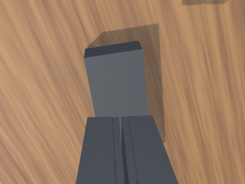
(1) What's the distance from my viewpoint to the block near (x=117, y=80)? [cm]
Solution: 16.8 centimeters
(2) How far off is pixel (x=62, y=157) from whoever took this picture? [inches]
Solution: 8.4 inches
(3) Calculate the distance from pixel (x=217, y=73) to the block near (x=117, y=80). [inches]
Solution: 2.9 inches
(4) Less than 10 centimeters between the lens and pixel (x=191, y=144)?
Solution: No
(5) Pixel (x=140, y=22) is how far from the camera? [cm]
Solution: 17.4 centimeters
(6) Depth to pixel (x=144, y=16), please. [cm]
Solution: 17.2 centimeters
